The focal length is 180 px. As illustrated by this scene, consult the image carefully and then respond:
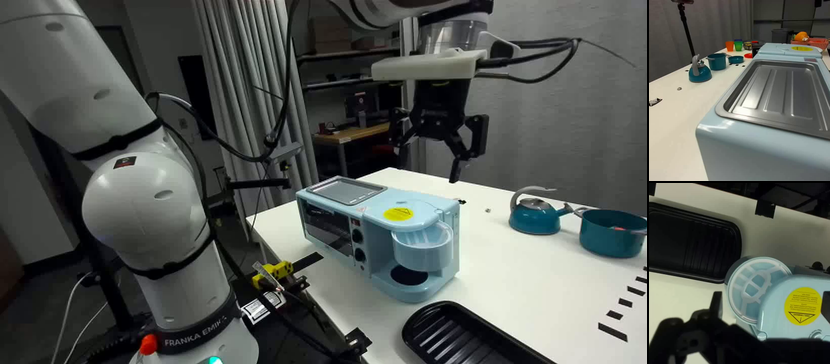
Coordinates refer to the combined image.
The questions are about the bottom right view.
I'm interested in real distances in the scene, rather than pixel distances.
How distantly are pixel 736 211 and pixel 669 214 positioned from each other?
6.38 inches

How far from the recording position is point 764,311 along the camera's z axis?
0.971ft

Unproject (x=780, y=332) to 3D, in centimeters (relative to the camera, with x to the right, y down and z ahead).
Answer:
(6.8, 9.8, 30.7)

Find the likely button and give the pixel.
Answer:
(816, 335)

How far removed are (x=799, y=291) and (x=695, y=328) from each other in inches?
8.83

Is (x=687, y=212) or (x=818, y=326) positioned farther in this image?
(x=687, y=212)

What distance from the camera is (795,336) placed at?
0.312 meters

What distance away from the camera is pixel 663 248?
17.62 inches

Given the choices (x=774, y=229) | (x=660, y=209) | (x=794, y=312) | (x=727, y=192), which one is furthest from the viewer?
(x=774, y=229)

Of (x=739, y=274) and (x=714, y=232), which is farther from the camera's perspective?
(x=714, y=232)

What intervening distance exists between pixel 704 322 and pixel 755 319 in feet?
0.697

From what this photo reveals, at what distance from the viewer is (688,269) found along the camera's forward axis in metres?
0.464

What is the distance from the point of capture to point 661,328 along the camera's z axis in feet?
0.333

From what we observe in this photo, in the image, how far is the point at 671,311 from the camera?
48.2 centimetres

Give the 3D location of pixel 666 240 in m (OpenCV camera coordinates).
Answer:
(-0.178, -0.080, 0.445)

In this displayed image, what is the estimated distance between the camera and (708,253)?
46.3 cm

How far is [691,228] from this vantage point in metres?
0.448

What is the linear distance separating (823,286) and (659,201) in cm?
39.7
